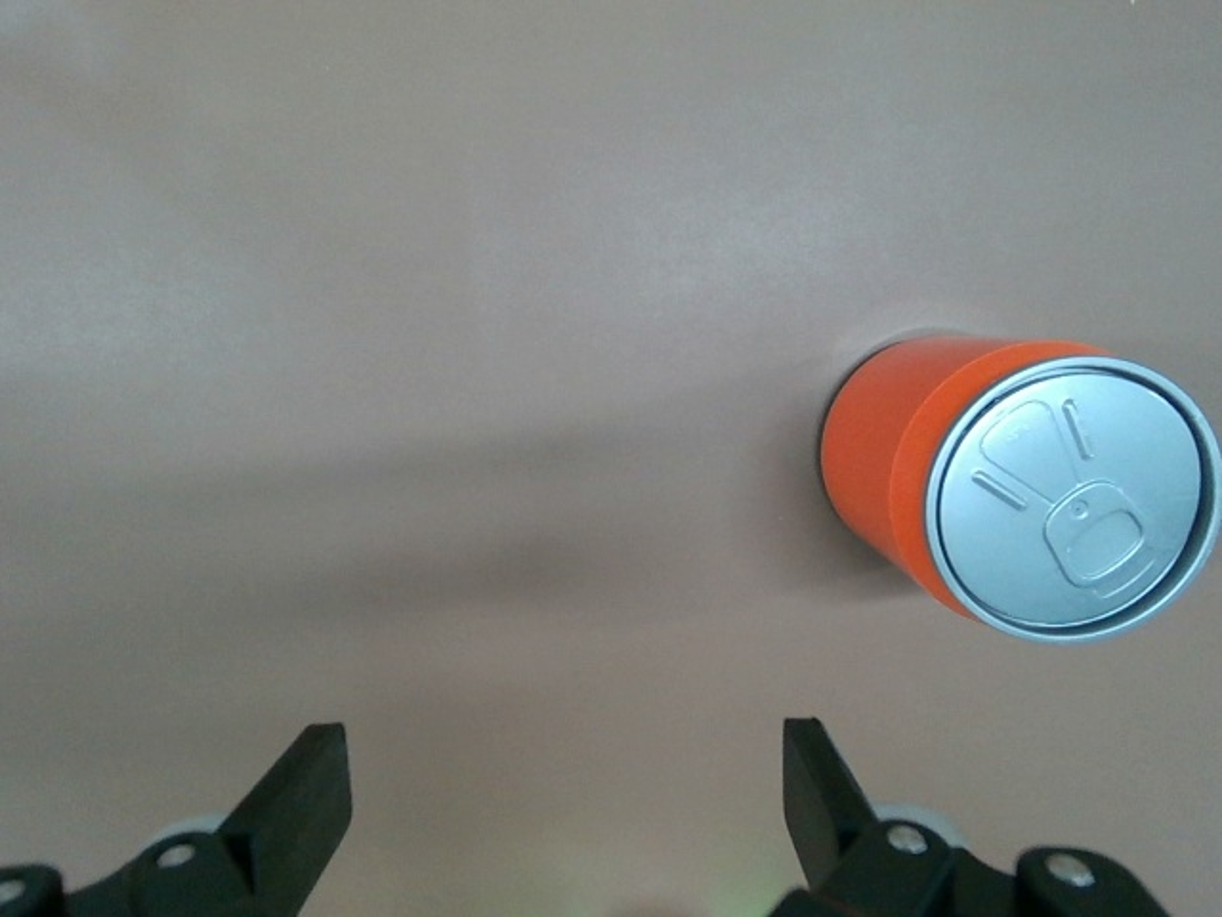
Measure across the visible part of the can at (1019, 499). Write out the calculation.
Real size ≈ 16.9 cm
Opposite edges: (1014, 633), (1026, 341)
Size in the image = √((1026 − 1014)² + (633 − 341)²) = 292 px
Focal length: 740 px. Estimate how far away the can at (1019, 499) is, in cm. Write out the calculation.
Distance from the camera = focal length × real size / size in the image = 740 × 16.9 / 292 = 42.8 cm
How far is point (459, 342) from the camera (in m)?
0.597
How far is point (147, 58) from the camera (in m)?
0.560
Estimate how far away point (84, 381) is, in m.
0.609
